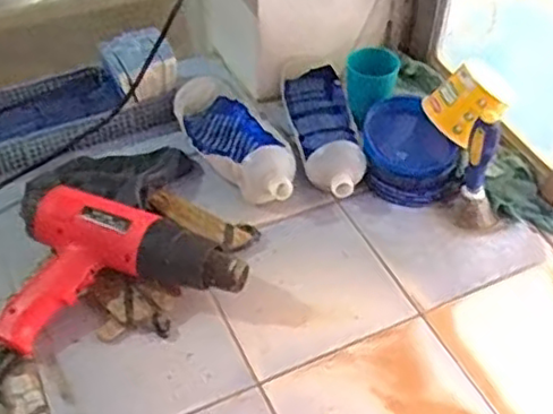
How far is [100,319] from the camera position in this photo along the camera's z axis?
797mm

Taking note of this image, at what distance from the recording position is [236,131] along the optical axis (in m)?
1.01

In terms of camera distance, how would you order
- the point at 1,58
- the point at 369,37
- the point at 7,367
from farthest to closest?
1. the point at 1,58
2. the point at 369,37
3. the point at 7,367

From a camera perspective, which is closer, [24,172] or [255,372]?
[255,372]

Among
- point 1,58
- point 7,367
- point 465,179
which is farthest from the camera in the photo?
point 1,58

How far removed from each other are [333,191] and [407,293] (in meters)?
0.16

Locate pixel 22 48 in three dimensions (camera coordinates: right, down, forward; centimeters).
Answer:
(-42.9, -26.9, 125.3)

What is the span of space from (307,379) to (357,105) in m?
0.41

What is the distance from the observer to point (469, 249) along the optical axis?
88.4cm

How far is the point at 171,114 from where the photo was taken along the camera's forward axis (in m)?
1.02

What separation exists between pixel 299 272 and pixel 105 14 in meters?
0.63

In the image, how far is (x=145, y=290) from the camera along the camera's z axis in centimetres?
80.5

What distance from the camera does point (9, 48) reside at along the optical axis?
1.25 metres

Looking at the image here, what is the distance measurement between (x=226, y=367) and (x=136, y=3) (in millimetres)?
711

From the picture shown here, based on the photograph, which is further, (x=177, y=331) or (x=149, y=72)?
(x=149, y=72)

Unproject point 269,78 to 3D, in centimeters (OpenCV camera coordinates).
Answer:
(-1.1, -18.7, 106.9)

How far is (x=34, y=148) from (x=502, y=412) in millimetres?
652

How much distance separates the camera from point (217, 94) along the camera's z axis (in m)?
1.05

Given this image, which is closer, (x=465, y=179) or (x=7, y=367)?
(x=7, y=367)

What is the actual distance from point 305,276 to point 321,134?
226 mm

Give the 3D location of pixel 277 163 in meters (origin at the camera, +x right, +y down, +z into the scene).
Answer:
(0.001, -0.054, 0.909)

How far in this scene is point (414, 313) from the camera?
2.677 feet

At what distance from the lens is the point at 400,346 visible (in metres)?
0.79
